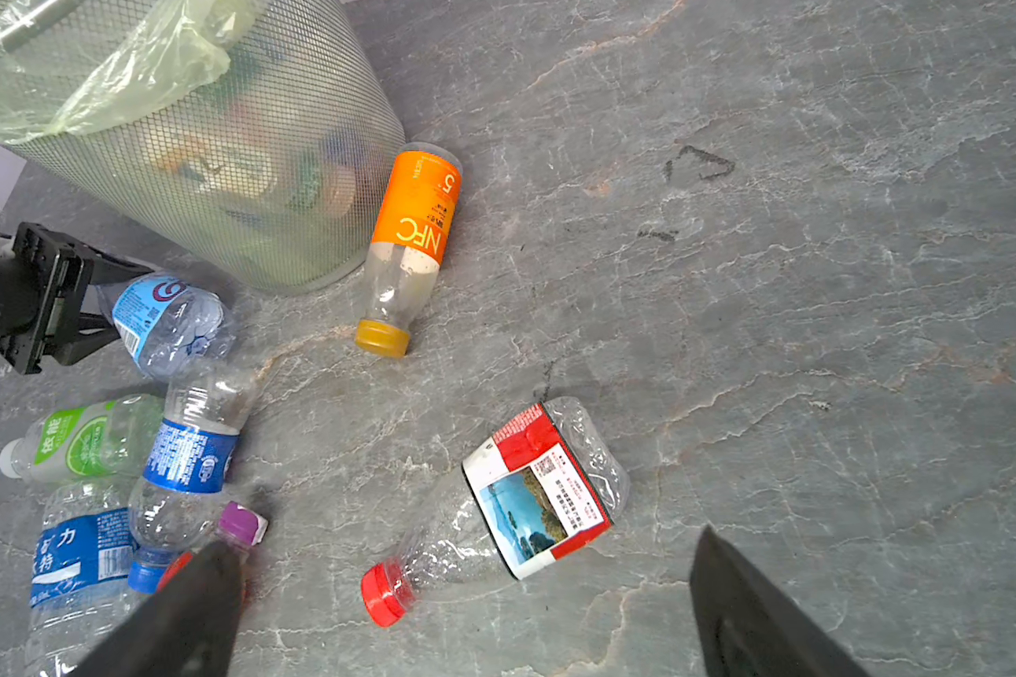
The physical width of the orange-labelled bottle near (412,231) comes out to 5.5 cm.
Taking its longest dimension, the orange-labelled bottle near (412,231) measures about 15.9 cm.
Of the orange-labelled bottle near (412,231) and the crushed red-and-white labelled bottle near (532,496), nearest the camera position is the crushed red-and-white labelled bottle.
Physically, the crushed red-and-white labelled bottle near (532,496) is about 16.8 cm in length.
